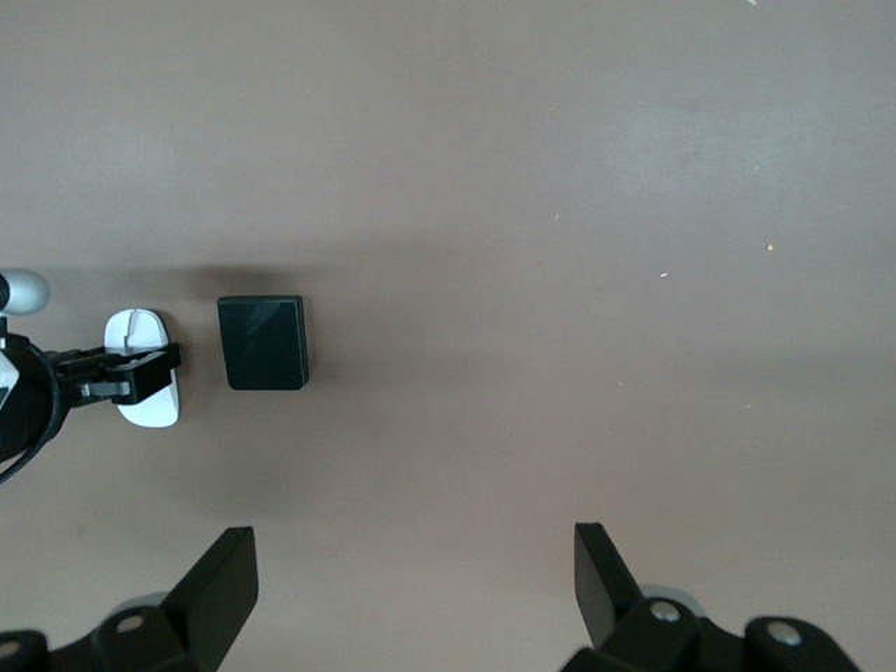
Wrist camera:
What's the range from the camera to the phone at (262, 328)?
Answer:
46.6cm.
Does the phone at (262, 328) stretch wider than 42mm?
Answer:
Yes.
